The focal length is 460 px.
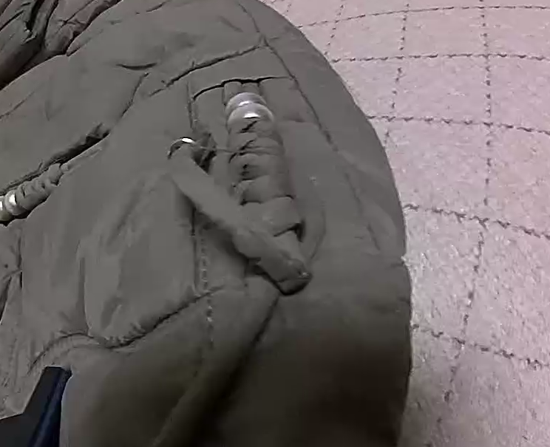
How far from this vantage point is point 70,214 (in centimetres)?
13.6

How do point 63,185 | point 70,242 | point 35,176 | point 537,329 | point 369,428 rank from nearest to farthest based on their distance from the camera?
point 369,428
point 537,329
point 70,242
point 63,185
point 35,176

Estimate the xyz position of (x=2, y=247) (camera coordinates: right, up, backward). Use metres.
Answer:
(-0.103, -0.008, -0.151)

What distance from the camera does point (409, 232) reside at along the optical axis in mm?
130

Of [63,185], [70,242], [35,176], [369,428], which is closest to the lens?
[369,428]

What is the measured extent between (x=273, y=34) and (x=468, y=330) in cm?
11.6

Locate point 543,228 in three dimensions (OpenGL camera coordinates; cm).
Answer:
(7.8, 0.0, -11.3)

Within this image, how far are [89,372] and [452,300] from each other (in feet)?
0.304

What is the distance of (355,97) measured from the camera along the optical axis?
169mm

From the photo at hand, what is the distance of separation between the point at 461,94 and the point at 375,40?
0.054 m

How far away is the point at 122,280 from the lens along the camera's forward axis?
0.099 meters

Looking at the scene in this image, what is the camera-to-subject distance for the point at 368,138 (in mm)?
120

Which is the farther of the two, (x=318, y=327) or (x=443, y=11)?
(x=443, y=11)

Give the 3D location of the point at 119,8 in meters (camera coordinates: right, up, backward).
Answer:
(-0.088, 0.135, -0.247)

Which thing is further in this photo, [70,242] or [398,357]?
[70,242]

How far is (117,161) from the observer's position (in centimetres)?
13.6

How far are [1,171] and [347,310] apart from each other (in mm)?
188

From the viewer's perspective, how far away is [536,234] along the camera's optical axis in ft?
0.373

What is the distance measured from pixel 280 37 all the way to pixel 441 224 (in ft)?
0.275

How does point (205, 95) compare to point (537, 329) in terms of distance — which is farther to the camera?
point (205, 95)

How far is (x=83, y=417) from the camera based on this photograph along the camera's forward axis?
0.076 m

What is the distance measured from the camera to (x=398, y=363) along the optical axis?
7.5cm

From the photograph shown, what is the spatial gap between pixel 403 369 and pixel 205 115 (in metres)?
0.092
